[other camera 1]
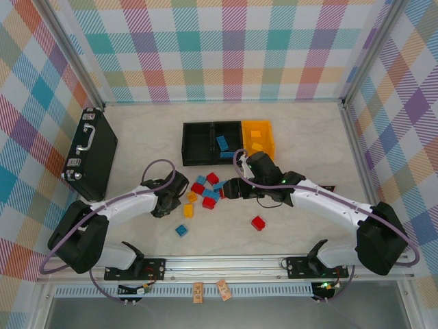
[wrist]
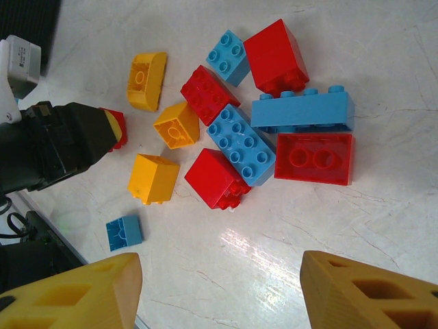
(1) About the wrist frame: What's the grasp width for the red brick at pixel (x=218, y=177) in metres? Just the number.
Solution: 0.04
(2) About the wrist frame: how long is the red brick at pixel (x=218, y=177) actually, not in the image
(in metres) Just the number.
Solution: 0.05
